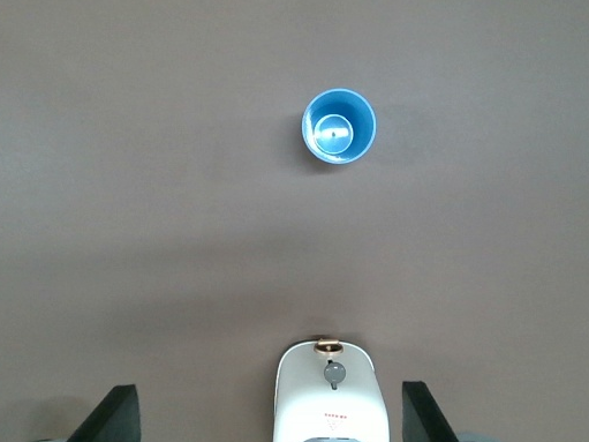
Distance from the spot near <326, 416> to pixel <484, 177>? Round it. Tell me briefly.
Straight-line distance, pixel <484, 177> to the spot near <326, 416>: 37 centimeters.

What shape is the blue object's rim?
Its rim is round.

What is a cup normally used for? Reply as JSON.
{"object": "cup", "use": "holding drinks"}

Identify whichever of pixel <324, 140> and the spot near <326, 416> lies farther from the camera. Answer in a sentence.
Measured from the camera, the farther of pixel <324, 140> and the spot near <326, 416> is pixel <324, 140>.

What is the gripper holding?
The gripper isn't holding anything.

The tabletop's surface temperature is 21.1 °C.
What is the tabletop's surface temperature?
21.1 °C

